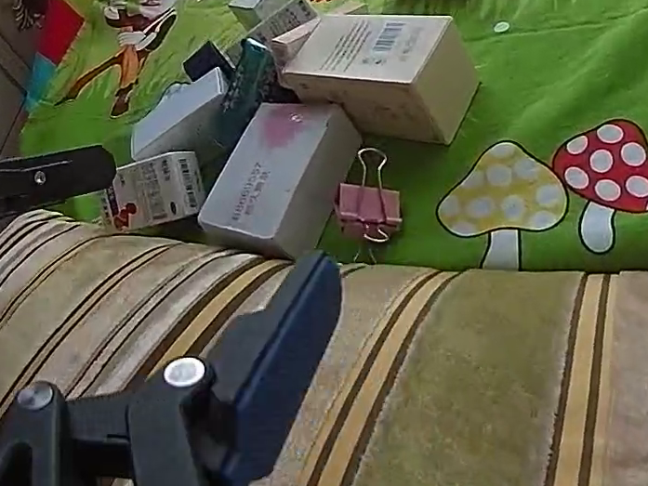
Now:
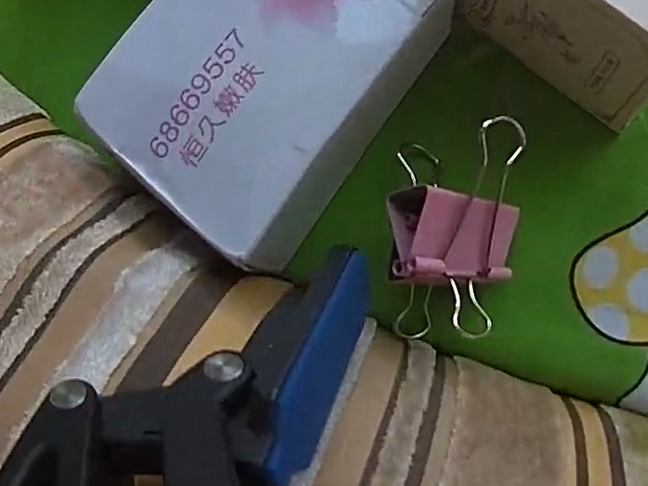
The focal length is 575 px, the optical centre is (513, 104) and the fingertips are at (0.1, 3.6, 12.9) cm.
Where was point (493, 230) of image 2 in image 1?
[382, 200]
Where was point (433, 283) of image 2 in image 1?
[358, 229]
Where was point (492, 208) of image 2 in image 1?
[378, 191]
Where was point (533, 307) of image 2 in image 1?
[419, 233]
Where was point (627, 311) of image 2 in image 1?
[470, 221]
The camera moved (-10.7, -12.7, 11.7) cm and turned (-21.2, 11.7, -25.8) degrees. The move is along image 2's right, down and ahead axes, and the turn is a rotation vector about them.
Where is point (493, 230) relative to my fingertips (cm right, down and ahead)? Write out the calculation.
In image 1: (382, 200)
Lens distortion: small
With the camera's turn undone = (382, 200) rotated by (21.2, -11.7, 25.8) degrees = (266, -113)
Shift in y = -113 - 230 = -343 px
Pixels from centre = -113 - 104 = -217 px
Depth = (focal length · move down - pixels from centre · move ahead) / shift = (575 · (-12.7) - (-217) · 11.7) / (-343) = (-7302.5 - (-2538.9)) / (-343) = -4763.6 / (-343) = 13.9 cm
Right of the camera = (x - centre x) · depth / focal length = (493 - 513) · 13.9 / 575 = -0.5 cm
Down from the camera = (y - centre y) · depth / focal length = (230 - 104) · 13.9 / 575 = 3.0 cm
From the fingertips = (right, down, depth) - fingertips = (-0.5, 3.0, 13.9) - (0.1, 3.6, 12.9) = (-0.6, -0.6, 1.0) cm
Between the fingers? maybe
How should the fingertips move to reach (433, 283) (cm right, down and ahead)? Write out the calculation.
In image 1: (358, 229)
Lens distortion: small
With the camera's turn undone = (358, 229) rotated by (21.2, -11.7, 25.8) degrees = (229, -95)
Shift in y = -95 - 283 = -378 px
Pixels from centre = -95 - 104 = -199 px
Depth = (focal length · move down - pixels from centre · move ahead) / shift = (575 · (-12.7) - (-199) · 11.7) / (-378) = (-7302.5 - (-2328.3)) / (-378) = -4974.2 / (-378) = 13.2 cm
Right of the camera ≈ -1.9 cm
Down from the camera ≈ 4.3 cm
From the fingertips = (right, down, depth) - fingertips = (-1.9, 4.3, 13.2) - (0.1, 3.6, 12.9) = (-2.0, 0.7, 0.3) cm
Between the fingers? maybe
